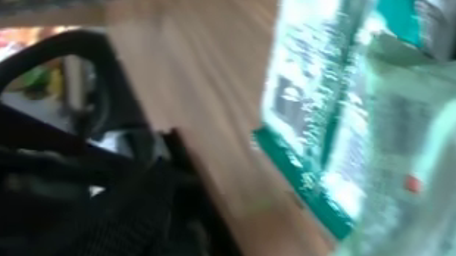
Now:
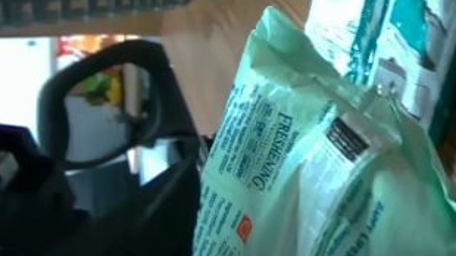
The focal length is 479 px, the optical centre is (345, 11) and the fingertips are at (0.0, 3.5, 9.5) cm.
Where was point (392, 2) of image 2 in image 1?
out of view
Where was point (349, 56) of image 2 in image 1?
[325, 57]
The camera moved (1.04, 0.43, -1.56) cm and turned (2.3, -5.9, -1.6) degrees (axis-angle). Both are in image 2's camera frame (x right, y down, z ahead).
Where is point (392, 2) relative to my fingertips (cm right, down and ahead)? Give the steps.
Match in image 1: out of view, so can't triangulate
Estimated depth ≈ 23.8 cm
Right of the camera = (x - centre x) × depth / focal length = (392 - 345) × 23.8 / 479 = 2.3 cm
Down from the camera = (y - centre y) × depth / focal length = (2 - 11) × 23.8 / 479 = -0.4 cm
From the fingertips = (right, down, depth) - fingertips = (2.3, -0.4, 23.8) - (0.0, 3.5, 9.5) = (2.3, -3.9, 14.3) cm
Is that point where the fingertips would close? no
